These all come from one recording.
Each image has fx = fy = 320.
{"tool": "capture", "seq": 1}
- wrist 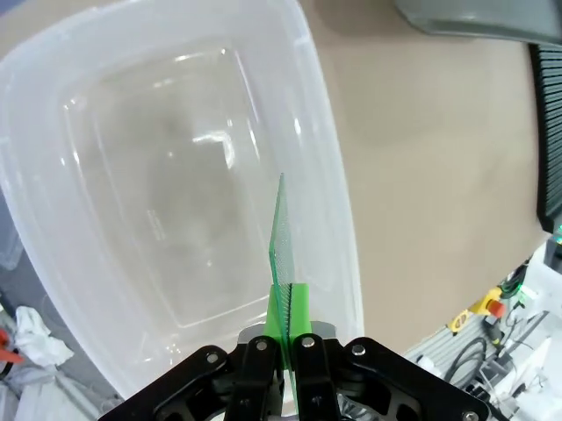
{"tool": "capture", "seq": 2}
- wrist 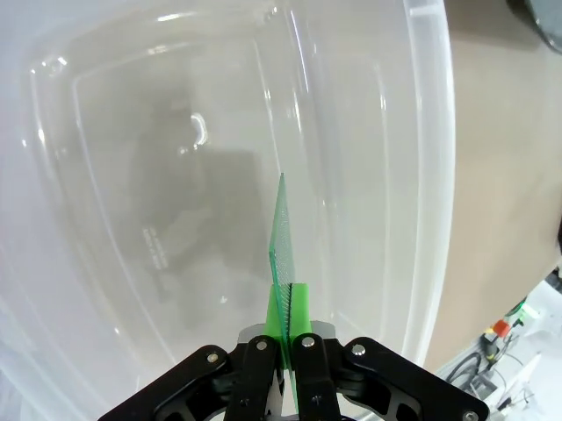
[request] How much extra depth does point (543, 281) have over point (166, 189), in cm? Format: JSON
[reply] {"value_cm": 50.2}
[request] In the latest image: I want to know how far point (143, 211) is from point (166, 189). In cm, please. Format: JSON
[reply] {"value_cm": 2.1}
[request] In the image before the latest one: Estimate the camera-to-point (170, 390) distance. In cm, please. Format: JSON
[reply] {"value_cm": 8.4}
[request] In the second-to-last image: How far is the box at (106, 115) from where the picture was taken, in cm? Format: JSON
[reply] {"value_cm": 23.8}
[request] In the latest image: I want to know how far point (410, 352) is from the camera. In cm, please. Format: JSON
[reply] {"value_cm": 35.5}
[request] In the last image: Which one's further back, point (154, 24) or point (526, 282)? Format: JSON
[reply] {"value": "point (526, 282)"}
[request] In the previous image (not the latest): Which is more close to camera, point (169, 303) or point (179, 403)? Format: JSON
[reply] {"value": "point (179, 403)"}
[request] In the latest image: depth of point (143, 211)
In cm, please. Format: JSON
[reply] {"value_cm": 18.8}
